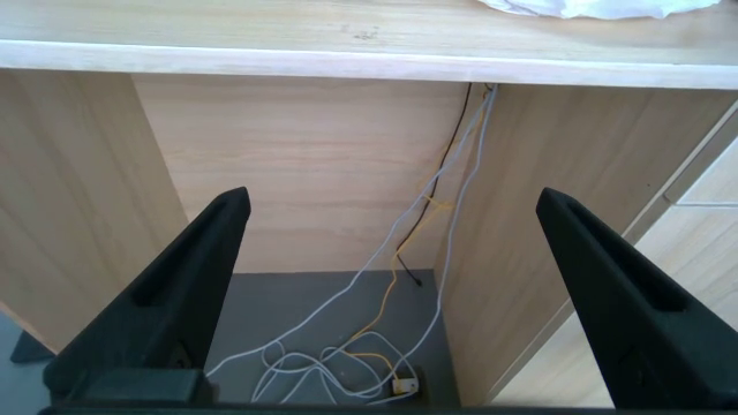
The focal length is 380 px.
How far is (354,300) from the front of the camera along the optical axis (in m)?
1.14

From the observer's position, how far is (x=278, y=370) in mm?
1013

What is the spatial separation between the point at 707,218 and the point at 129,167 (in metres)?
0.87

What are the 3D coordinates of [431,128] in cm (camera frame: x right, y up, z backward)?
(14.4, 20.3, -84.1)

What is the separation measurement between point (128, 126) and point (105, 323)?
765 mm

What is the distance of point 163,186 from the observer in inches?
32.82

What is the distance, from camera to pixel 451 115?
821 mm

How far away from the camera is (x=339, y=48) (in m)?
0.27

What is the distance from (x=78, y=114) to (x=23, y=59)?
0.36 meters

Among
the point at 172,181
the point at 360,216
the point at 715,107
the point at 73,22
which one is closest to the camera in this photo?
the point at 73,22

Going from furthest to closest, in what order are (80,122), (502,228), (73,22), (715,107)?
(502,228) > (80,122) > (715,107) > (73,22)

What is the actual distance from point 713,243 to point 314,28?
1.685 feet

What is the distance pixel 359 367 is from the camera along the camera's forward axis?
1.03m

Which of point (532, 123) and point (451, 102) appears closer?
point (532, 123)

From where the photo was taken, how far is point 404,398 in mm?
1004

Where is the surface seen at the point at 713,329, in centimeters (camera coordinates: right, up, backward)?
(7.2, -2.2, -7.9)

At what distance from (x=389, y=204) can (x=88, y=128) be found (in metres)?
0.66

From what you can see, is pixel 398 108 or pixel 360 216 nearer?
pixel 398 108

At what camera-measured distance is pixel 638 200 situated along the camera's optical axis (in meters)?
0.44

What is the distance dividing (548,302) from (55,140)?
773mm

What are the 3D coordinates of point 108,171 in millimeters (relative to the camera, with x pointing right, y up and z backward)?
(-438, 84, -644)

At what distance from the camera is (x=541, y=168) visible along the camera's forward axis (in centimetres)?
62.0

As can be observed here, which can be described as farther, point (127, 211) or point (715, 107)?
point (127, 211)
